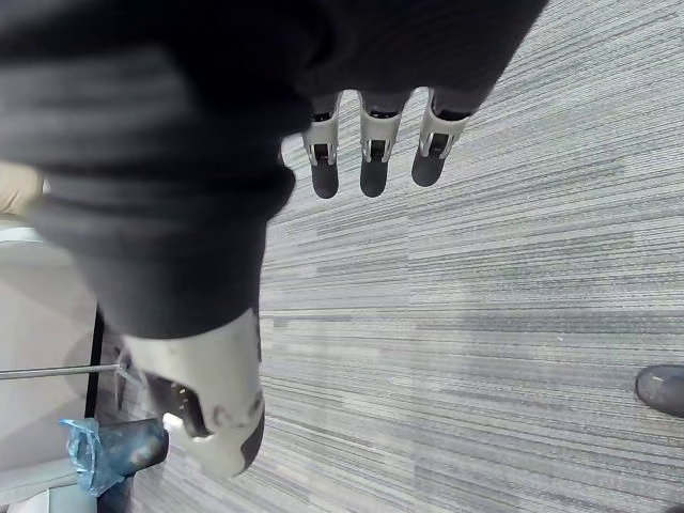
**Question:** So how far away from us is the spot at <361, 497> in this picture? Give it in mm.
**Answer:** 662 mm or so.

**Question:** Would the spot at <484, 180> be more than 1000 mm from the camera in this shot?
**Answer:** No

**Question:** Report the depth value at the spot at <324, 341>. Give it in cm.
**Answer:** The camera is 79.7 cm from the spot at <324, 341>.

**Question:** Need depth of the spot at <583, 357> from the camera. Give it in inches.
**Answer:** The depth is 18.8 in.

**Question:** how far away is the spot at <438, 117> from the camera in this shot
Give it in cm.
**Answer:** The camera is 11.2 cm from the spot at <438, 117>.

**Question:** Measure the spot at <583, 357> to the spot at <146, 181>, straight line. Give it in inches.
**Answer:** About 23.8 in apart.

